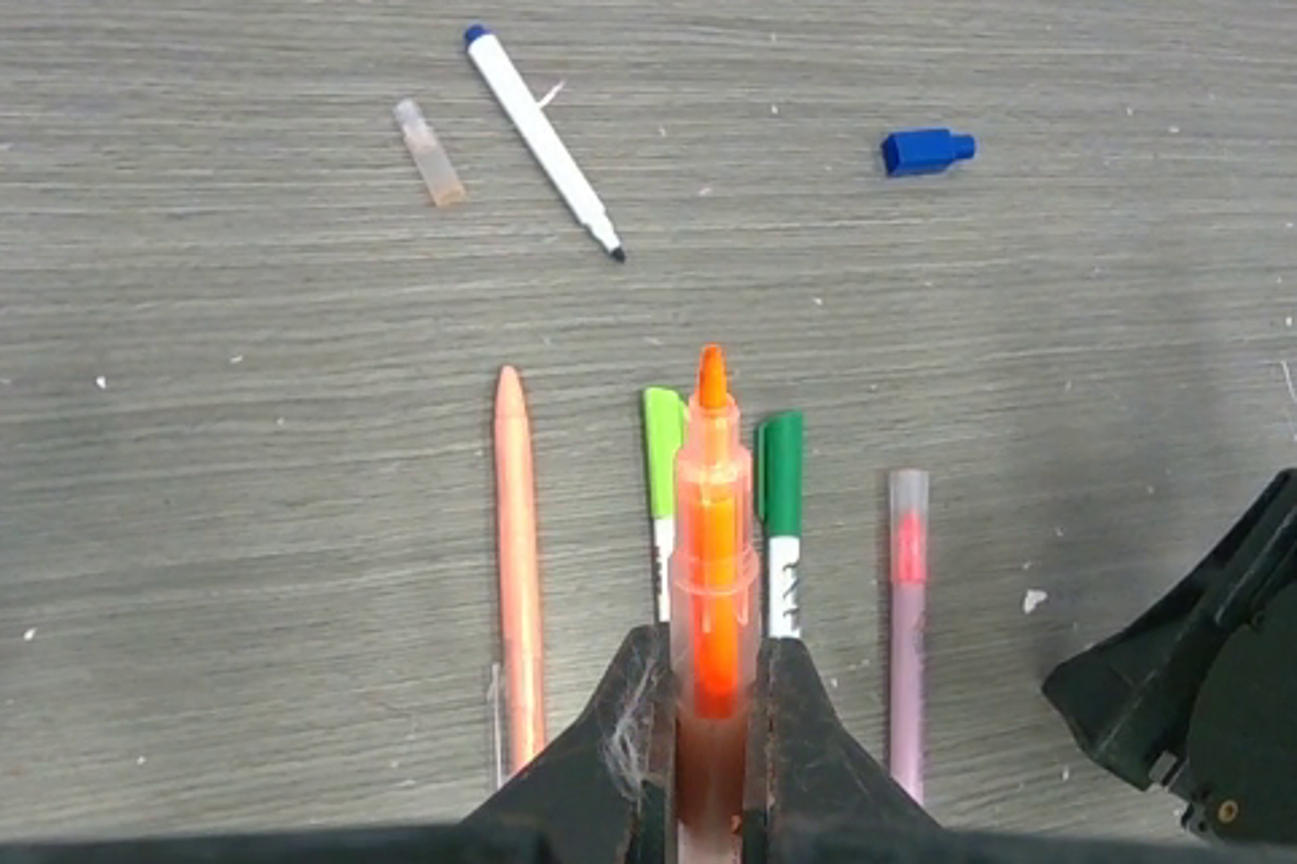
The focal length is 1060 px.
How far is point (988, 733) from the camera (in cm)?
36.7
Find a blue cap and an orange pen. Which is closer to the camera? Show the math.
Blue cap: at (910, 149), depth ≈ 37.2 cm
Orange pen: at (711, 631), depth ≈ 11.0 cm
Compare the depths: 11.0 < 37.2
Answer: orange pen
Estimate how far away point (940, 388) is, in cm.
37.7
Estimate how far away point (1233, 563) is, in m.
0.29
